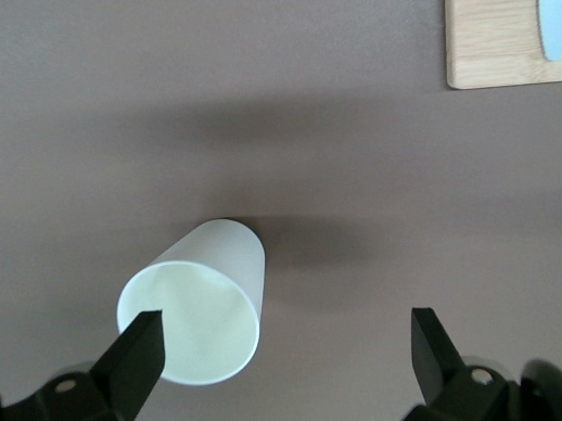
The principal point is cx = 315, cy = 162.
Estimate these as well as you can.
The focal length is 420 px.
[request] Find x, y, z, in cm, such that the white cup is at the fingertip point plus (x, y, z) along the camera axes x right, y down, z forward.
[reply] (-6.5, 2.5, 12.5)
